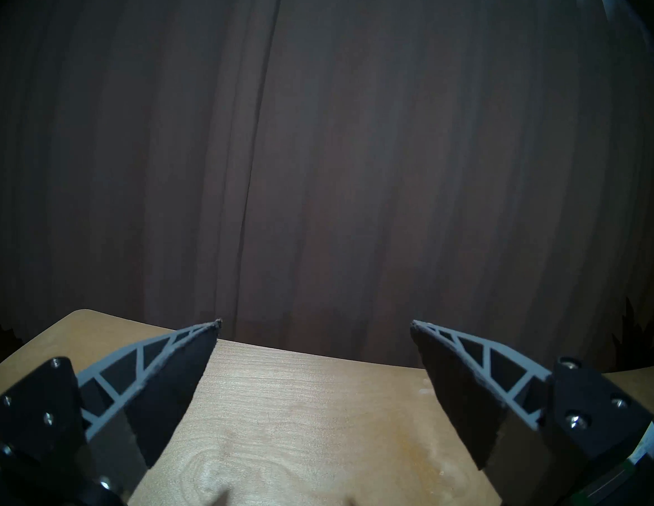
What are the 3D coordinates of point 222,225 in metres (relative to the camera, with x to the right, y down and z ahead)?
(-0.317, -0.084, 0.812)

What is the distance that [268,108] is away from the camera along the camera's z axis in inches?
28.91

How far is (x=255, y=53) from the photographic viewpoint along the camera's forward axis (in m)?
0.69

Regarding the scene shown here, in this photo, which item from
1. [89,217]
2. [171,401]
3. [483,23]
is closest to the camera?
[171,401]

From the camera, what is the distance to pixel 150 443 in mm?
60

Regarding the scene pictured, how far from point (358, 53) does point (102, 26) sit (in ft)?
2.73

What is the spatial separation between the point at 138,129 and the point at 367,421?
936 millimetres

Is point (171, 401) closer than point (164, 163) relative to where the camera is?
Yes

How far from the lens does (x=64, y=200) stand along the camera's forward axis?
2.504 ft

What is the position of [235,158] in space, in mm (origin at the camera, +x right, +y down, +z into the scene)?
(-263, -275, 762)

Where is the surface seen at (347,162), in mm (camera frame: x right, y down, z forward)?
(61, -264, 780)

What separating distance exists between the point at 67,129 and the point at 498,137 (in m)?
1.38

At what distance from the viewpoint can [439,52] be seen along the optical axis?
0.70 metres

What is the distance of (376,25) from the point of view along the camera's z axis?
0.68 meters

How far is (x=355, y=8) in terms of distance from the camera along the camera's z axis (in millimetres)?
668

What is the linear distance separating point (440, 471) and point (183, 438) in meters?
0.23

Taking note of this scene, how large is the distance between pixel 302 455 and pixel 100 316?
325 millimetres

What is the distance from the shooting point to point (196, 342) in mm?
86

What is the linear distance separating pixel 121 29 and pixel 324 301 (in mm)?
1097

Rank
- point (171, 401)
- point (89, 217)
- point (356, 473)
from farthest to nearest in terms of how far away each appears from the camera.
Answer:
point (89, 217), point (356, 473), point (171, 401)

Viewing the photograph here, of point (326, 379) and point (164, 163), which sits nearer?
point (326, 379)

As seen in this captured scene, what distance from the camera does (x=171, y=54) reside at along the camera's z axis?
67.6 centimetres

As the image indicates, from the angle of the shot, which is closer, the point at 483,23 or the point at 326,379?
the point at 326,379
